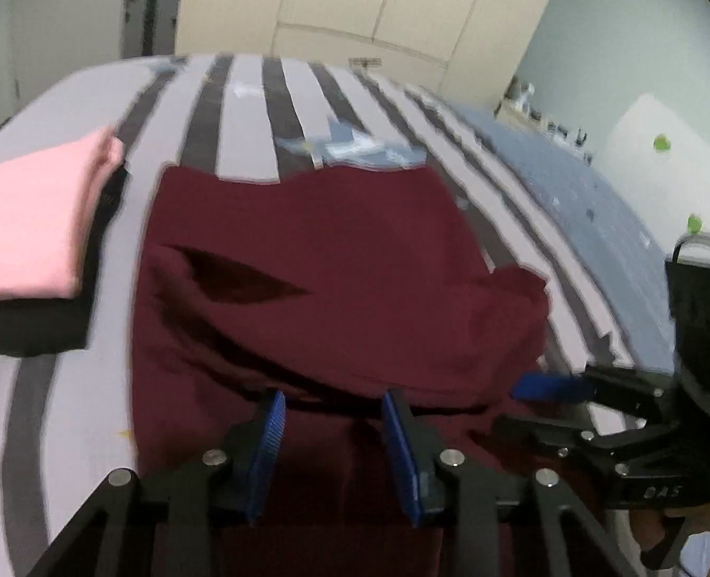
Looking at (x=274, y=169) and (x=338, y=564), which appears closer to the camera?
(x=338, y=564)

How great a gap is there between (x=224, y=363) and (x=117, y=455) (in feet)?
0.273

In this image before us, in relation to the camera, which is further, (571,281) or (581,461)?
(571,281)

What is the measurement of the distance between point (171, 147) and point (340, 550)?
0.446m

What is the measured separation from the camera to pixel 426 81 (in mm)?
1153

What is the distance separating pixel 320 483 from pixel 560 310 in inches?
13.88

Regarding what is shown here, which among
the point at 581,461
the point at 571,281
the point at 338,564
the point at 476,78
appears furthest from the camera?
the point at 476,78

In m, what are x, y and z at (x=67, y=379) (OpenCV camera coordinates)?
(-0.172, 0.052, 0.131)

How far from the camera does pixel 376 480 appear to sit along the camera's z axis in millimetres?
146

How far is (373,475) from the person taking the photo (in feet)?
0.484

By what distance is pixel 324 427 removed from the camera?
0.160 m

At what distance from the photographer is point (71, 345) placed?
0.463ft

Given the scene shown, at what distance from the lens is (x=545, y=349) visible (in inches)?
11.26

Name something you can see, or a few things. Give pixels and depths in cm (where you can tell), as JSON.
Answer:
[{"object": "maroon garment", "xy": [320, 280]}, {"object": "striped bed", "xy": [247, 102], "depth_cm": 51.1}]

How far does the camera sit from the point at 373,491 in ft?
0.467

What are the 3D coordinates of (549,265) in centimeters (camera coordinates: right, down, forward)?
(28.9, -3.8, 41.7)

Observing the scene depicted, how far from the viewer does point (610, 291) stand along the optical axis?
46.7cm

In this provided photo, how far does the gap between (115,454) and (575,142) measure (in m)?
2.048
